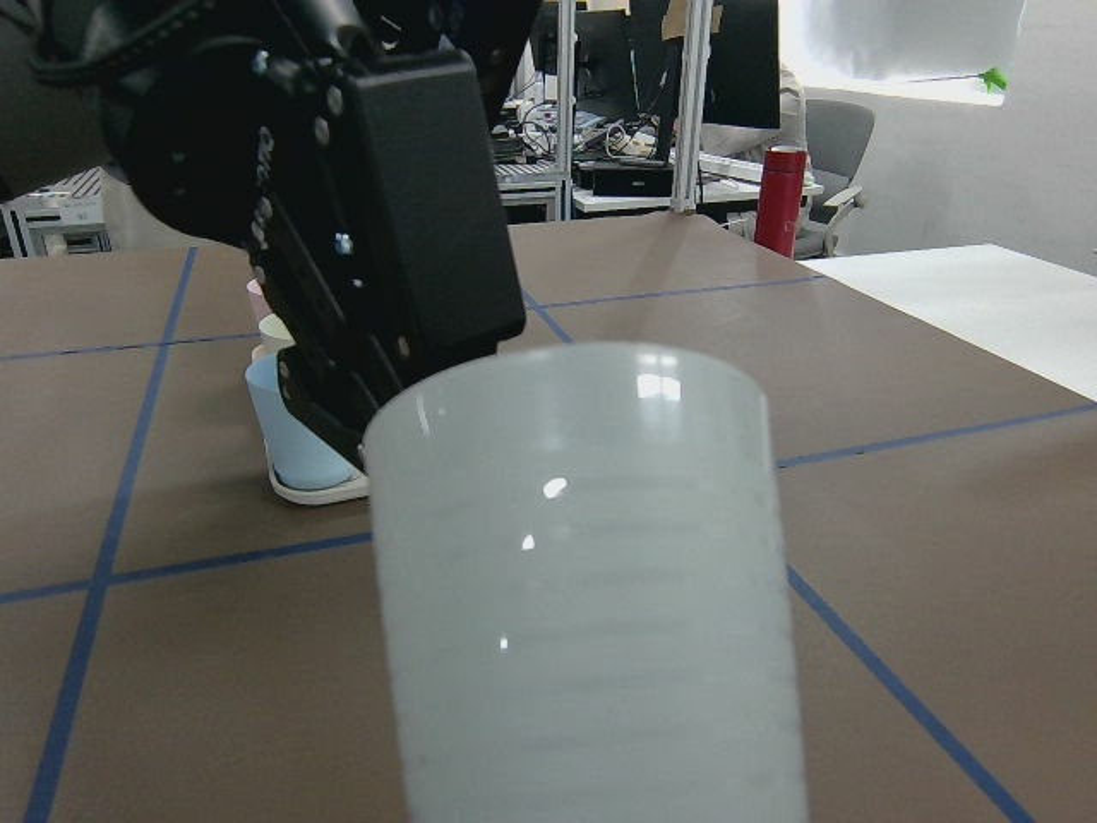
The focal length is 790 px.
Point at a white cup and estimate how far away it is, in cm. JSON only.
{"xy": [576, 530], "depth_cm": 12.0}
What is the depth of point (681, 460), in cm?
12.7
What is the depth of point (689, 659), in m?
0.120
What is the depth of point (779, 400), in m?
0.702
